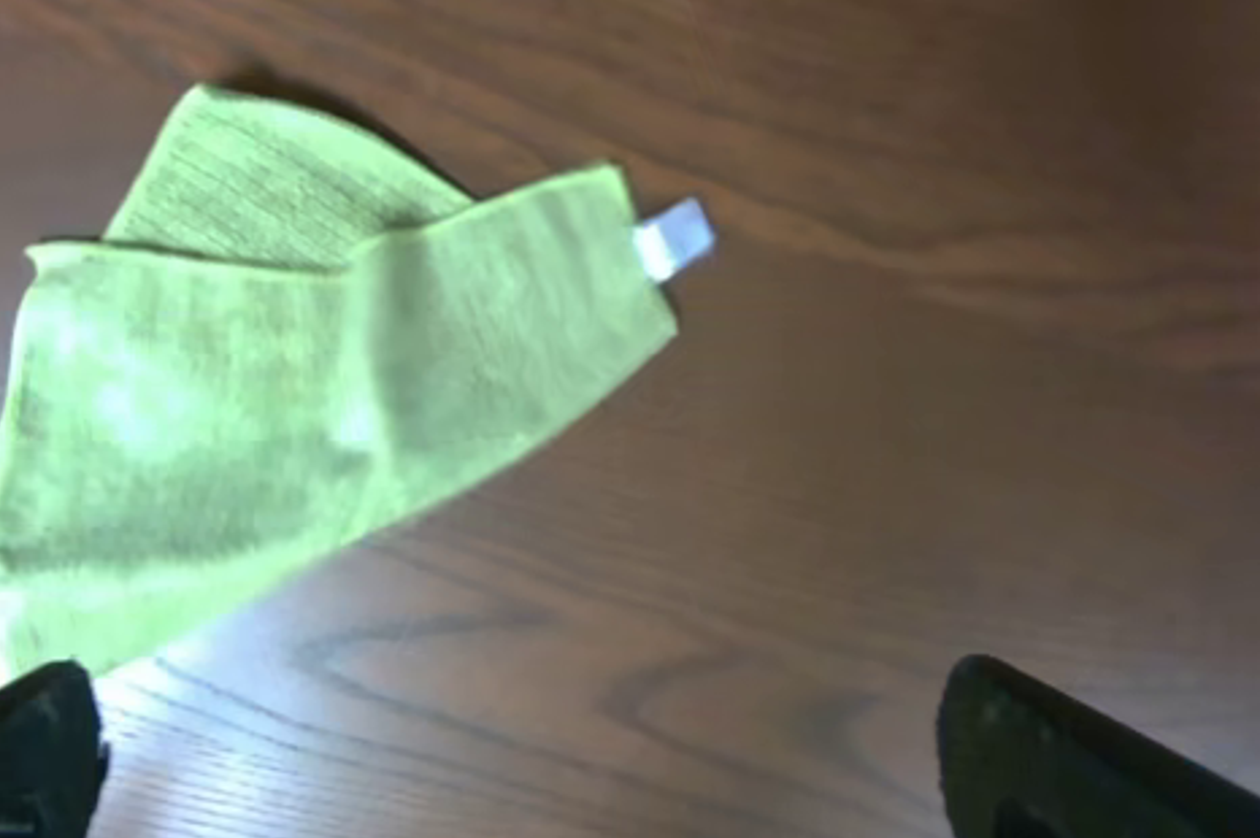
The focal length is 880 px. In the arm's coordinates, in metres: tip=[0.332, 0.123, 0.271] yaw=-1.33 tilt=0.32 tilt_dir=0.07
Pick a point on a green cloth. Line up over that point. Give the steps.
Green cloth: at (325, 336)
Spot straight below the gripper: (473, 409)
Offset right in the image: about -0.061 m
Offset up in the image: about 0.031 m
Image right, in the arm's axes = (cos(yaw), sin(yaw)) = (cos(-1.33), sin(-1.33)) = (0.238, -0.971)
Image up, in the arm's axes = (-sin(yaw), cos(yaw)) = (0.971, 0.238)
Move = offset right * image right + offset up * image up = -0.061 * (0.238, -0.971) + 0.031 * (0.971, 0.238) = (0.016, 0.067) m
Goal = tip + move = (0.332, 0.123) + (0.016, 0.067) = (0.348, 0.190) m
Length of the move = sqrt(0.016^2 + 0.067^2) = 0.069 m
Lined up before moving (within 0.02 m)? 0.069 >= 0.02, so no
